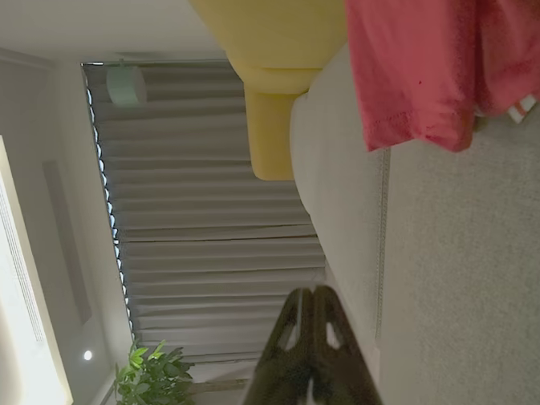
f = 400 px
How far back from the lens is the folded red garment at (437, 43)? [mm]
169 millimeters
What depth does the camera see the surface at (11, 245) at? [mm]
3041 millimeters
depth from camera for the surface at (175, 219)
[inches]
152.2 inches
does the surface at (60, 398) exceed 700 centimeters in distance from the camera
no
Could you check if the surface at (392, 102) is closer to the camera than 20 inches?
yes
